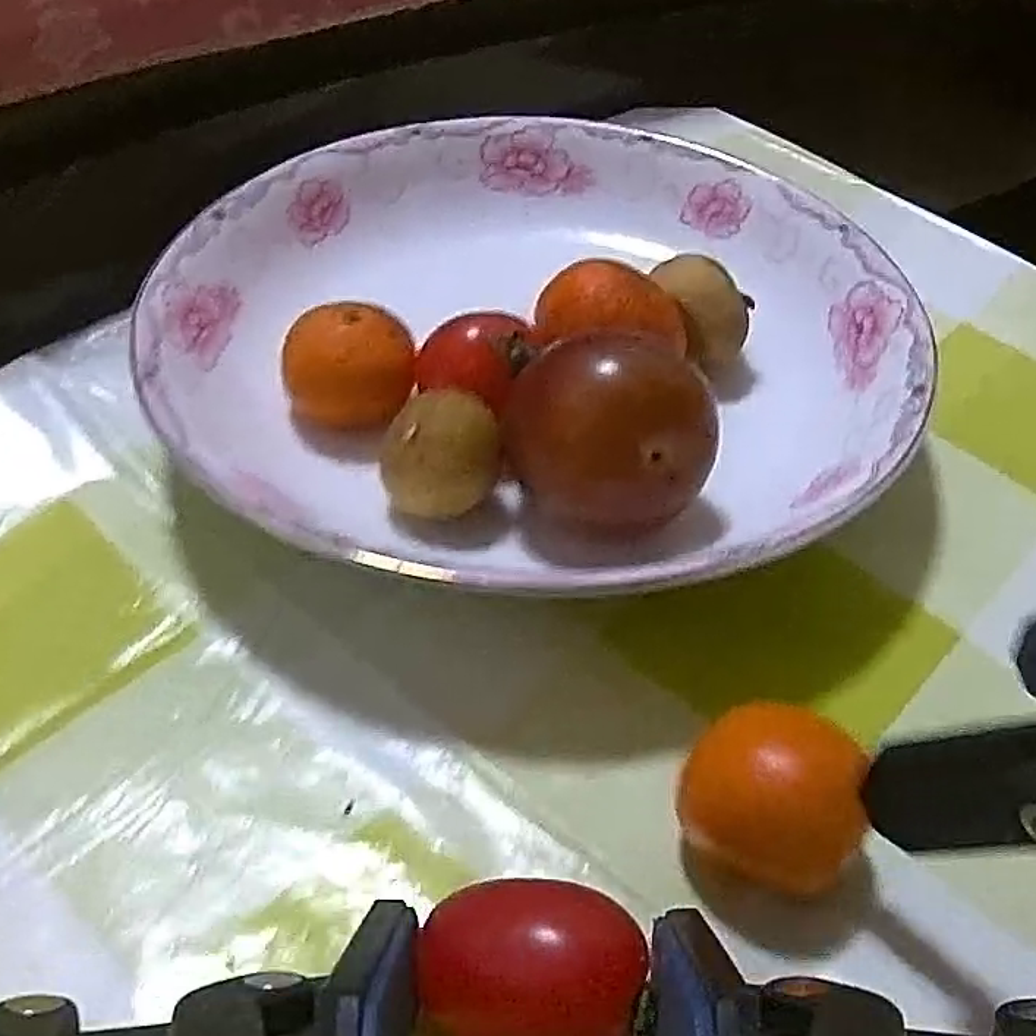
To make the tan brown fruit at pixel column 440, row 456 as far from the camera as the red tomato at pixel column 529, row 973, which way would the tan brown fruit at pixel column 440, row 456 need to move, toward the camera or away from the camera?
toward the camera

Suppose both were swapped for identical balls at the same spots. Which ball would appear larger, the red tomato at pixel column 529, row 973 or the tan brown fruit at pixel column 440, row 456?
the red tomato

